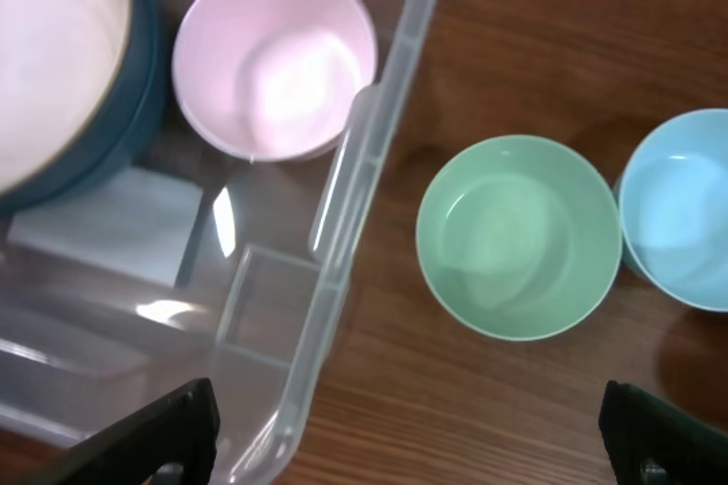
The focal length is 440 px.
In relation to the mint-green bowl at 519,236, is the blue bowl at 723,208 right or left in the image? right
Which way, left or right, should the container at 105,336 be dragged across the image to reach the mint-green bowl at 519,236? right
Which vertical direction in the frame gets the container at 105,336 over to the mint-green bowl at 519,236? up
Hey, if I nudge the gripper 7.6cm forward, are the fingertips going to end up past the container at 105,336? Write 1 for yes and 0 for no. 0
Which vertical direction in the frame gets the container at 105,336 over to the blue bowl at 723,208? up
